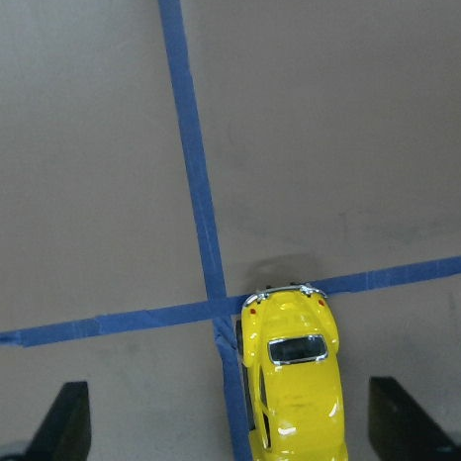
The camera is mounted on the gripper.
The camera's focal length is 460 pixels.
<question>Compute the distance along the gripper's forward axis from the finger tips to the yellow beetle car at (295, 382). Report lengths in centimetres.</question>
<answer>Roughly 4.7 centimetres</answer>
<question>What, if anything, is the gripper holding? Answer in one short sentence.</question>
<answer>The gripper is not holding anything.</answer>
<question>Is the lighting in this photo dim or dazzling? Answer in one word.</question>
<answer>Dim</answer>
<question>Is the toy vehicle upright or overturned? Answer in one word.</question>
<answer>Upright</answer>
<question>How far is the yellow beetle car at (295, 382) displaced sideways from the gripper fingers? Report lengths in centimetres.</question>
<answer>Right by 3.5 centimetres</answer>
